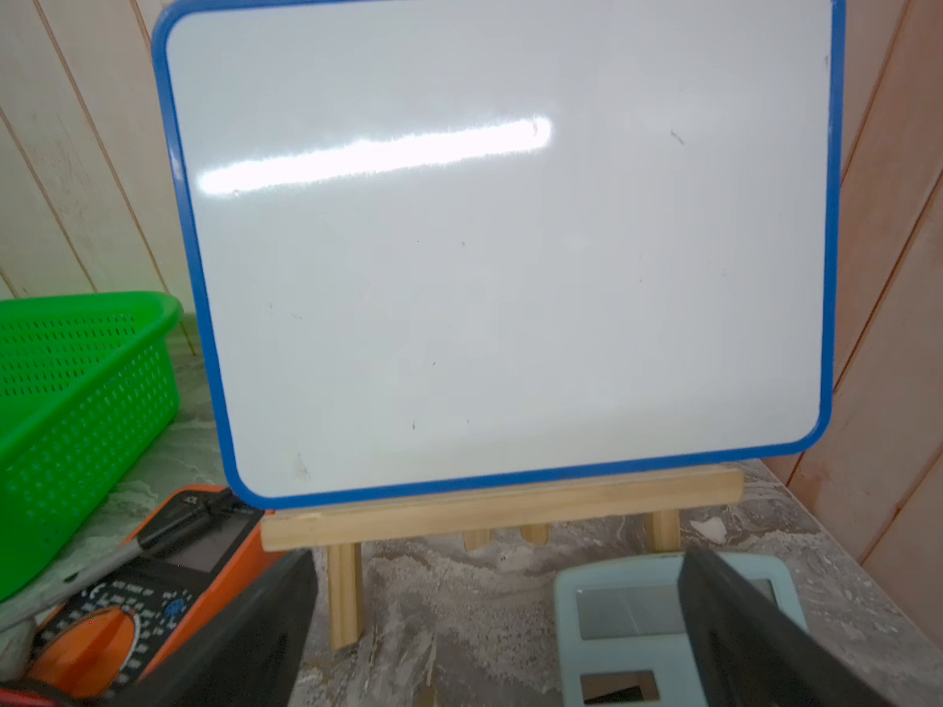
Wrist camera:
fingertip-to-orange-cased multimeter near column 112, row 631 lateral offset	Left: 187 mm.
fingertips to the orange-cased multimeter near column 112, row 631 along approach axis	49 mm.
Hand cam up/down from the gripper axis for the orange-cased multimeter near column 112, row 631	Down.
